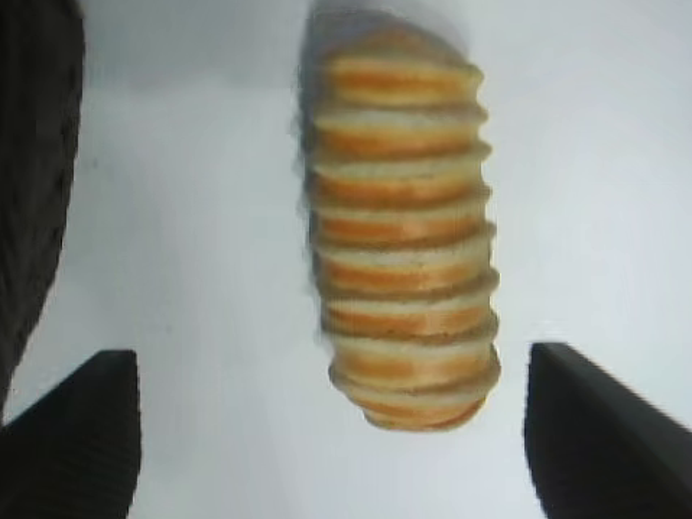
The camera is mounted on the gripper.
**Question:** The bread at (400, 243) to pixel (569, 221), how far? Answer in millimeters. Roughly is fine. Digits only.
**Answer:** 79

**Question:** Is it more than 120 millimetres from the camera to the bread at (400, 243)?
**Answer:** Yes

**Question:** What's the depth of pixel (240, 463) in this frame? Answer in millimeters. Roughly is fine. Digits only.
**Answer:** 305

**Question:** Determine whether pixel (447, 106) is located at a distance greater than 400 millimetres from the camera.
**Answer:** No

